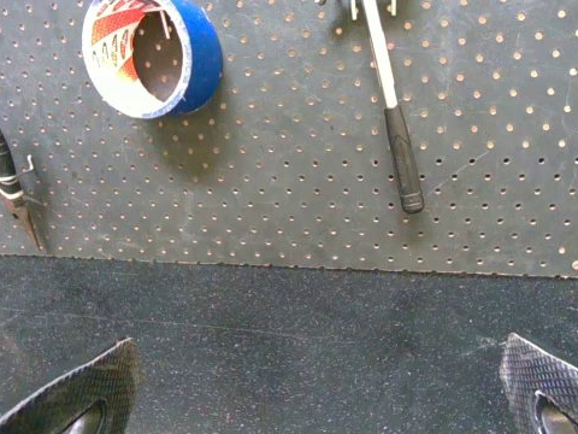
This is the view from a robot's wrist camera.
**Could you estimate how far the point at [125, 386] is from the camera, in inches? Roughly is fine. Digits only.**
4

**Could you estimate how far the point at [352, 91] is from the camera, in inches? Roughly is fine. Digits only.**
12

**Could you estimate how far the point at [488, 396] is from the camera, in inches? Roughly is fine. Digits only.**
9

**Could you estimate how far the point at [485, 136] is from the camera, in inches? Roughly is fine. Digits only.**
11

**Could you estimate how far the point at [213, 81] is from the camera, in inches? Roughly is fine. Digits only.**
13

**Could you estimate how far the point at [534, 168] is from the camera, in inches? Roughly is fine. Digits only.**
11

